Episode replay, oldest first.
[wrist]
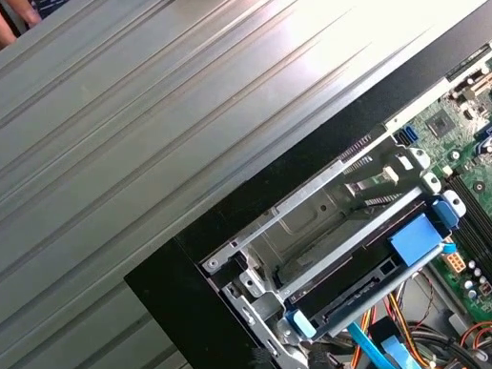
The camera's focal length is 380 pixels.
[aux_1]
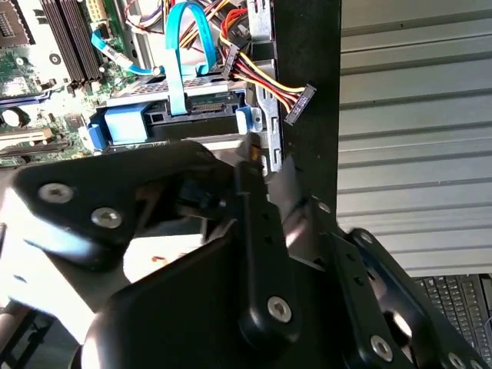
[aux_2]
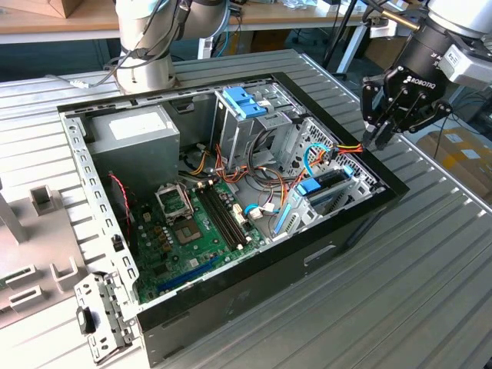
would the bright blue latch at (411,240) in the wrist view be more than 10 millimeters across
Yes.
